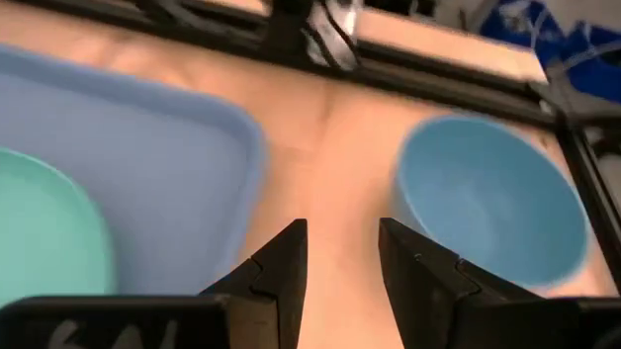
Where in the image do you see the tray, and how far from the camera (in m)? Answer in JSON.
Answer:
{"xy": [191, 153], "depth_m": 0.300}

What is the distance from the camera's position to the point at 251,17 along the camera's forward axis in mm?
404

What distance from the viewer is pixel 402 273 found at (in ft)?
0.270

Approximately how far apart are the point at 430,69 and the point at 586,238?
0.270 metres

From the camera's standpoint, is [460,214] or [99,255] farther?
[460,214]

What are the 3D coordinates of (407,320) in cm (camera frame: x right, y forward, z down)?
(2.5, 8.1, 3.7)

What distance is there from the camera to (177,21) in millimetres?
366

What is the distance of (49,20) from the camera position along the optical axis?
37.4cm

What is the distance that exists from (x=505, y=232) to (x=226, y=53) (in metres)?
0.355

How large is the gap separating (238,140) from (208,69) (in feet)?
0.385

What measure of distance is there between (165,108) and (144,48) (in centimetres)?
10.8

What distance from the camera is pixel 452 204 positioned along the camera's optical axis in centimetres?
30.0

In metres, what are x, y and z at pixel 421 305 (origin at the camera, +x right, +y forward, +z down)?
(0.025, 0.073, 0.030)

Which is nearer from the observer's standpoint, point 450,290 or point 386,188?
point 450,290

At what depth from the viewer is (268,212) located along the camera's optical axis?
0.282 meters

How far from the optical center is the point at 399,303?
8.6 centimetres

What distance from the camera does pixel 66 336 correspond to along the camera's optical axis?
36 millimetres

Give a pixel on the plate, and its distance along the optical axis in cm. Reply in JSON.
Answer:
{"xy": [43, 233], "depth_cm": 23.9}

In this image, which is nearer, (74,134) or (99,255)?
(99,255)
